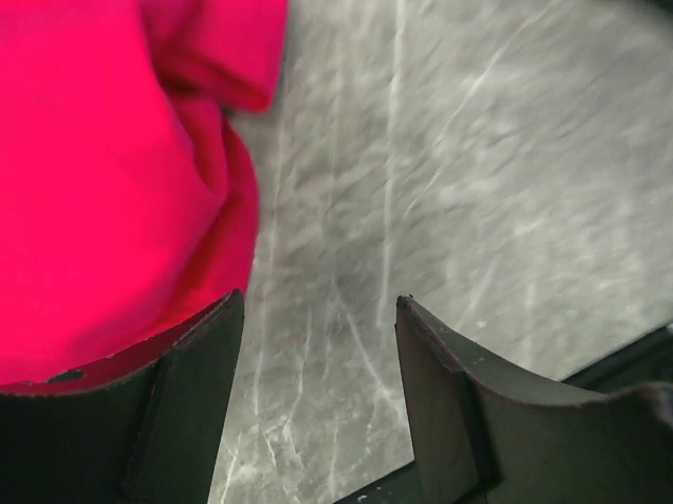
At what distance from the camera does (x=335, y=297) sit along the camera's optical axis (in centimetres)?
27.3

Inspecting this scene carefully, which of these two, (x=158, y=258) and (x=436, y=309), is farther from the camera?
(x=436, y=309)

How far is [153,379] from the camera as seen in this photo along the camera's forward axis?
0.079 metres

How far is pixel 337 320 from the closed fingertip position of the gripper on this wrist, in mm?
127

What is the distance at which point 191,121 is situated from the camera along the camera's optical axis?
0.616ft

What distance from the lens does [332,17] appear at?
0.265m

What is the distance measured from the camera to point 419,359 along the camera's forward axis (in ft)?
0.369

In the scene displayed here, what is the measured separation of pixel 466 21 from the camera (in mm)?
295

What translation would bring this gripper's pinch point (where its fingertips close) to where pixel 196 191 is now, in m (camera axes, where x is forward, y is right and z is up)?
(0.027, -0.054, 0.045)

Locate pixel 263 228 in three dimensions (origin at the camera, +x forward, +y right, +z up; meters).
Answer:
(0.257, -0.045, 0.016)

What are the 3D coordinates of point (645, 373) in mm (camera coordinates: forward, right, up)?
(349, 266, -102)

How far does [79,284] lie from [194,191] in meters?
0.060

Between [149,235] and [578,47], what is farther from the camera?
[578,47]

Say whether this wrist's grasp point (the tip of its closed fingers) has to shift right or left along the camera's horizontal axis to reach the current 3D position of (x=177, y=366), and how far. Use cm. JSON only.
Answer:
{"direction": "left", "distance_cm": 2.9}

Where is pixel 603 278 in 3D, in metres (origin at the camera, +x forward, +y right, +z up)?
(0.342, 0.225, -0.020)

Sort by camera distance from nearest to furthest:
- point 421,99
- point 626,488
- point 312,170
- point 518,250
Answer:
point 626,488 → point 312,170 → point 421,99 → point 518,250

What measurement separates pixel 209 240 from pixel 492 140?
0.218m

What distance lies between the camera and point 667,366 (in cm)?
35.0

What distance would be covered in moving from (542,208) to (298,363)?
22.1cm

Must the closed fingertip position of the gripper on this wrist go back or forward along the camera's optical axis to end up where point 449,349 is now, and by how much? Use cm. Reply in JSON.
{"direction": "back", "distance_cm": 5.5}

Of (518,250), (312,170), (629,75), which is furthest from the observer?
(629,75)

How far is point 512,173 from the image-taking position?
0.311 metres

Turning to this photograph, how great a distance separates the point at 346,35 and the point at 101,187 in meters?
0.187

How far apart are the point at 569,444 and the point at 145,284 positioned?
0.169 m

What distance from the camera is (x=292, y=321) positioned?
10.42 inches

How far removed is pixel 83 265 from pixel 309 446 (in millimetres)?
183

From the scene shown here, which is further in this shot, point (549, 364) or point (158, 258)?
point (549, 364)
